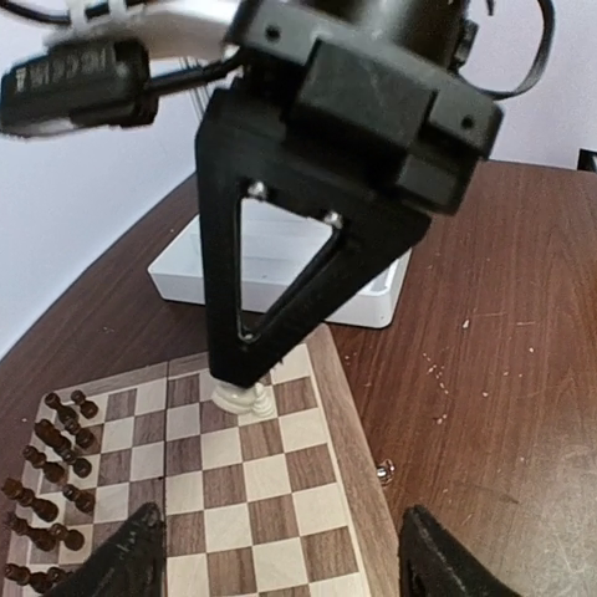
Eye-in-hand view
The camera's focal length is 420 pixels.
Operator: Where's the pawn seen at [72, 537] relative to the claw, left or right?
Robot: Left.
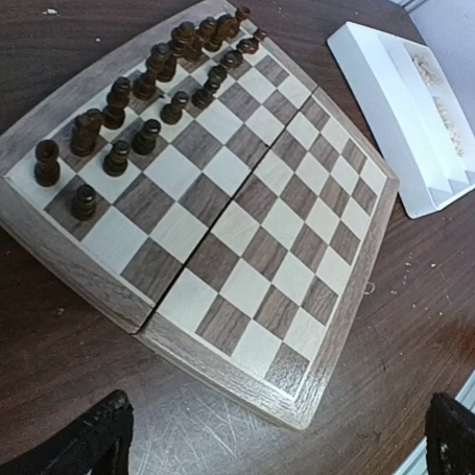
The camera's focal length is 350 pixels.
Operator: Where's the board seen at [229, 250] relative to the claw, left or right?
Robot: Left.
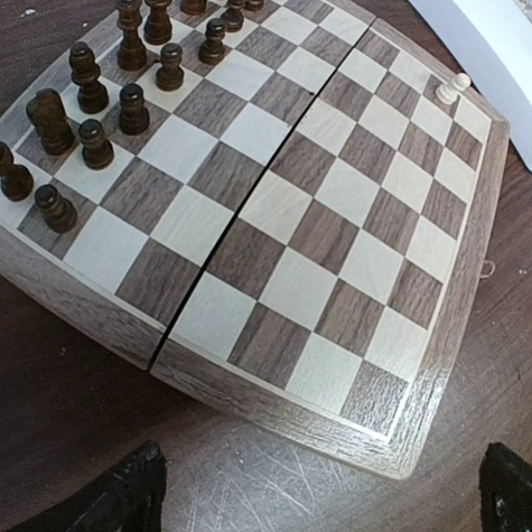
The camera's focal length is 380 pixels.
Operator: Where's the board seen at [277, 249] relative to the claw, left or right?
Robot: Left.
